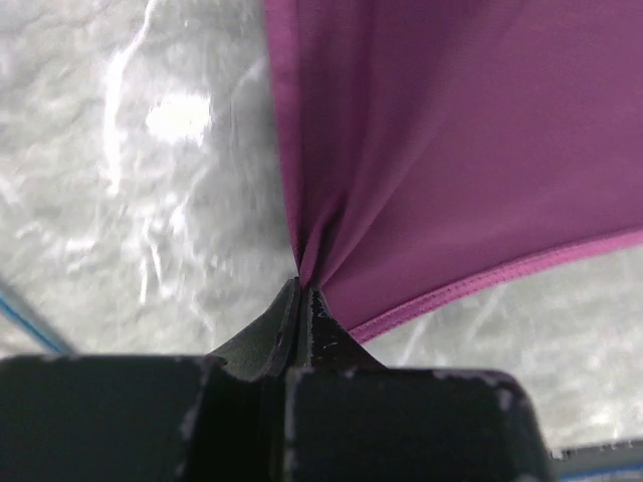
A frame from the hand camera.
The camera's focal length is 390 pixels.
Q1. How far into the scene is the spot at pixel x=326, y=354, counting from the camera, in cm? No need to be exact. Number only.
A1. 8

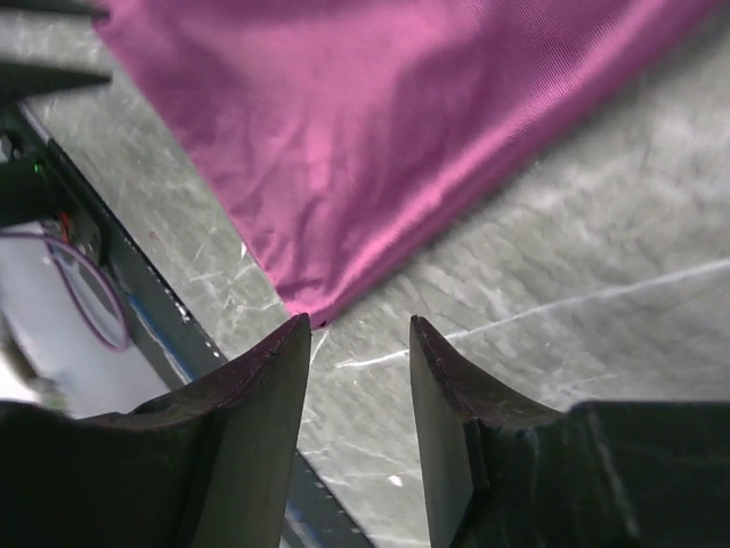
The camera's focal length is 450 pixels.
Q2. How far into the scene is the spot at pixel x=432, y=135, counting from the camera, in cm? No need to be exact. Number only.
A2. 18

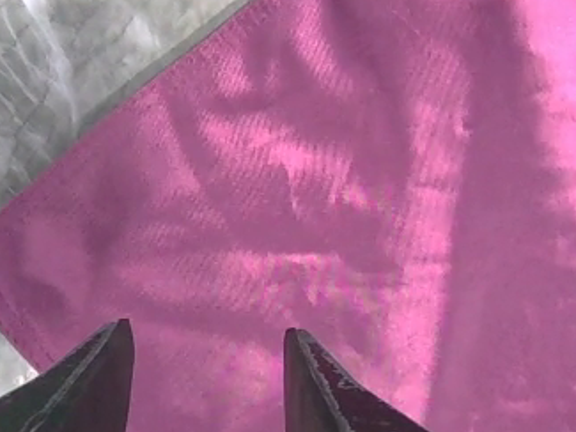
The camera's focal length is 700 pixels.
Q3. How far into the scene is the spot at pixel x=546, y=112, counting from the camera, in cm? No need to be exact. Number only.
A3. 30

